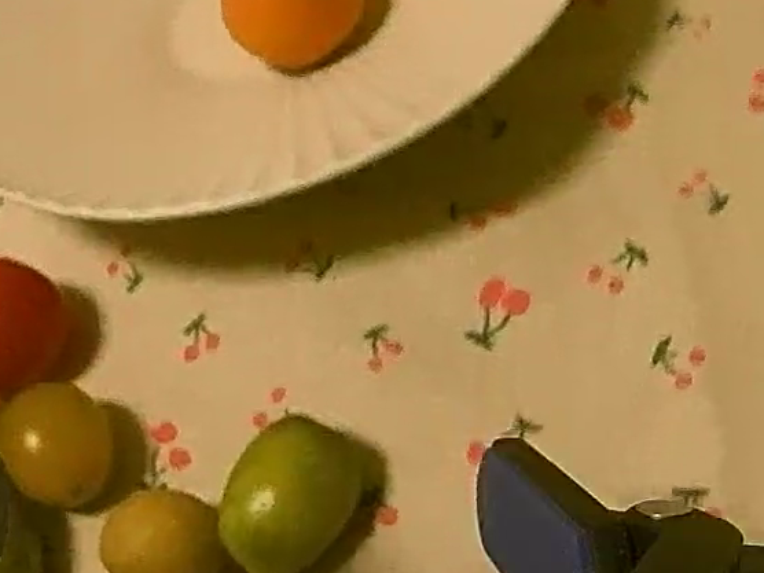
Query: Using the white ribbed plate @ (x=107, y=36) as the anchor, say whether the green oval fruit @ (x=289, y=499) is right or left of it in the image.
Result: Right.
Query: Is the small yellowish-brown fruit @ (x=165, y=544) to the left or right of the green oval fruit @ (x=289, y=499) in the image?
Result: Left.
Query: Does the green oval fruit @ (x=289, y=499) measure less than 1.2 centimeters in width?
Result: No.
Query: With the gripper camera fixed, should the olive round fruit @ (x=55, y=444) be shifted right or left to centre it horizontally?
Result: Right.
